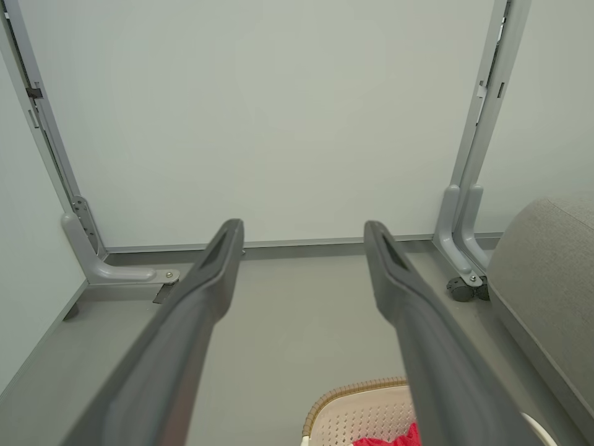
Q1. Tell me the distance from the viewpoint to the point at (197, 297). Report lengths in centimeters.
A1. 7.3 centimeters

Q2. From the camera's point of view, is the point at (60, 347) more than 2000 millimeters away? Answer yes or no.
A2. No

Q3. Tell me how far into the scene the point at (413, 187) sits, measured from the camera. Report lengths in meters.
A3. 0.802 meters

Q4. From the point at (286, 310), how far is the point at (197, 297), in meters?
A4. 0.698 meters

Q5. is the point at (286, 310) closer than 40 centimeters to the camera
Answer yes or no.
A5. No

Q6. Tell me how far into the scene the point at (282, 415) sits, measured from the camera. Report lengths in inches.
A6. 21.4 inches

